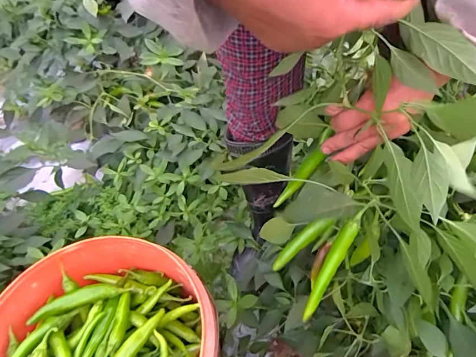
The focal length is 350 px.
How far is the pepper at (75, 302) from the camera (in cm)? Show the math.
Endpoints: (27, 321), (122, 289)
Physical size ~ 15.2 cm
Size in pixels = sqrt((122 - 27)**2 + (321 - 289)**2) = 100 px
Depth = focal length * physical size / size in pixels = 350 * 15.2 / 100 = 53.2 cm
